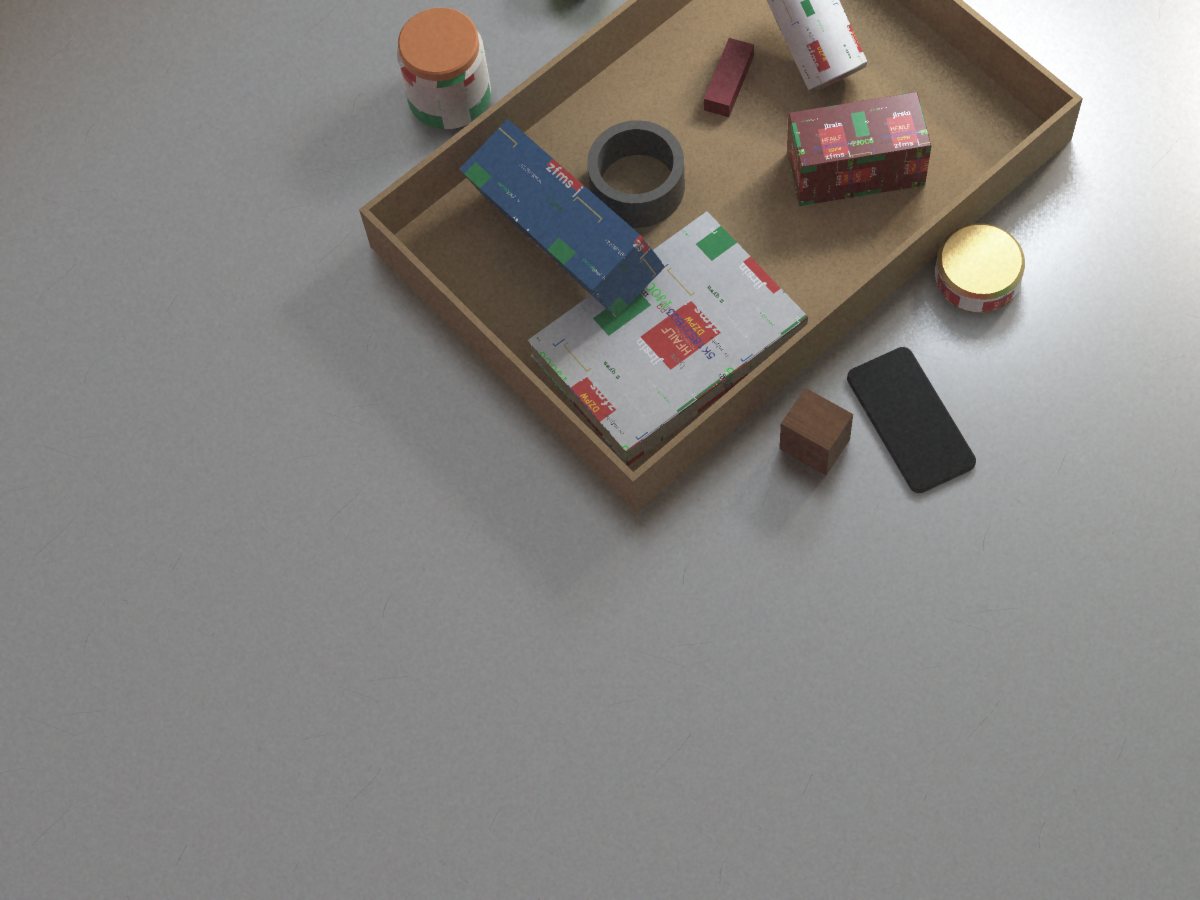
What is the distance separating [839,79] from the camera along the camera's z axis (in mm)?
2146

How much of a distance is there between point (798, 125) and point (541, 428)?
39.3 centimetres

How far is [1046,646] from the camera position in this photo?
194.6 cm

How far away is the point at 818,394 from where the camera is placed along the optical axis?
2063 millimetres

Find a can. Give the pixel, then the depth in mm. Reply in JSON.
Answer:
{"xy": [979, 267], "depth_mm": 2071}

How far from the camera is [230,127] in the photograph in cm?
222.8

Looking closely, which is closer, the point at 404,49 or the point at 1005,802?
the point at 1005,802

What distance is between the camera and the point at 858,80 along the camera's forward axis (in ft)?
7.24

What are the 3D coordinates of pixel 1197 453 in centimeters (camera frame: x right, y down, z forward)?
(56.6, 0.3, 201.6)

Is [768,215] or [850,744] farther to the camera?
[768,215]

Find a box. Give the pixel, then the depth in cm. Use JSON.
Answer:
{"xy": [858, 148], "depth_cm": 208.4}

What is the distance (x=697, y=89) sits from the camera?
2212mm

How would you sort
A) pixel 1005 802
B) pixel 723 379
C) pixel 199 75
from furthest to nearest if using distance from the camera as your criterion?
pixel 199 75 > pixel 723 379 > pixel 1005 802

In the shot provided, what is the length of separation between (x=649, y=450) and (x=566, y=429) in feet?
0.28

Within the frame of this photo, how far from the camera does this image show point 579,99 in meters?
2.21

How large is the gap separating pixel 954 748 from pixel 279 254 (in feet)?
2.73

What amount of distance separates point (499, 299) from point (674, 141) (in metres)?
0.24

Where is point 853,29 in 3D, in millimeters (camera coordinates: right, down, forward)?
(266, -441, 2232)

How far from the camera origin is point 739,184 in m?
2.16
